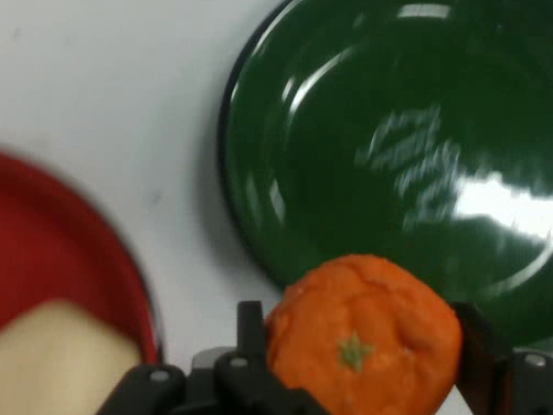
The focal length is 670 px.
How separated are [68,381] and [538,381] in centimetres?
20.2

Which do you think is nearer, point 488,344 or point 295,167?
point 488,344

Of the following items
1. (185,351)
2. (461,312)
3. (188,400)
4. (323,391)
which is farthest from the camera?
(185,351)

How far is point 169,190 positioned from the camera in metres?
0.35

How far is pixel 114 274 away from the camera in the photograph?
31.4 centimetres

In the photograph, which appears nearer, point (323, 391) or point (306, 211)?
point (323, 391)

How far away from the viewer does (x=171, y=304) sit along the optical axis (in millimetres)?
339

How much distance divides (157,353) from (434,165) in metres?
0.17

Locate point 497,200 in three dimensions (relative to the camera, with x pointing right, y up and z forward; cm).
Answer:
(11.4, 0.4, 35.4)

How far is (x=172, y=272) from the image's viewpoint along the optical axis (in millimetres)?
343

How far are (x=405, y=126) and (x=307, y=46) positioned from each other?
68mm

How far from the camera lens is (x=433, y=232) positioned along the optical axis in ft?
1.14

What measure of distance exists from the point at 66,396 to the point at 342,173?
0.18 m

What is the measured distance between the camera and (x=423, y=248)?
1.136 ft

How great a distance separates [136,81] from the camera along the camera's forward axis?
1.216ft

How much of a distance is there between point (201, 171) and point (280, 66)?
0.232 feet

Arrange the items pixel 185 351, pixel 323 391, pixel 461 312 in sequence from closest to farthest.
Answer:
pixel 323 391 < pixel 461 312 < pixel 185 351

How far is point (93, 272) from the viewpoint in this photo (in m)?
0.33

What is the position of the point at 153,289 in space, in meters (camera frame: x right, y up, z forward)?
(-0.063, -0.042, 0.341)

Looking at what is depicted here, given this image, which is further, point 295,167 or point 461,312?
point 295,167

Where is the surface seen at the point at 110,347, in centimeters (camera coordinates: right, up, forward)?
(-7.2, -6.1, 28.8)

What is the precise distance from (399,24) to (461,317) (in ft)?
0.80

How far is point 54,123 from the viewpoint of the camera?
36.4 cm
